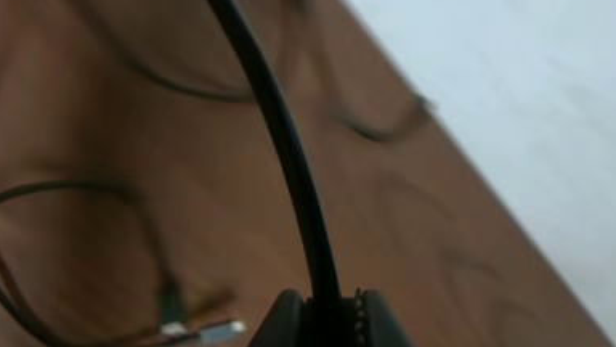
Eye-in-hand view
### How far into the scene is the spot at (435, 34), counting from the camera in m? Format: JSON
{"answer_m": 0.431}

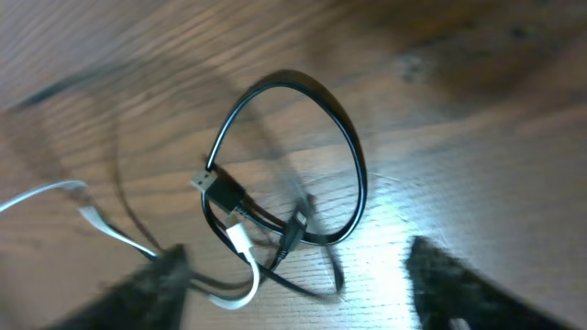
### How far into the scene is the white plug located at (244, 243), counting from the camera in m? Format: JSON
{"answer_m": 0.192}

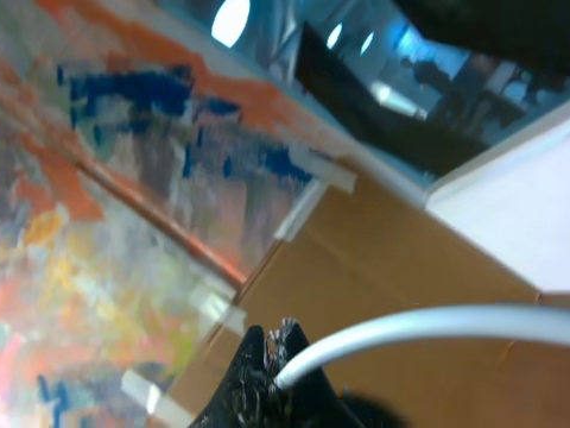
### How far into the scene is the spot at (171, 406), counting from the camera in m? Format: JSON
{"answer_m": 0.887}

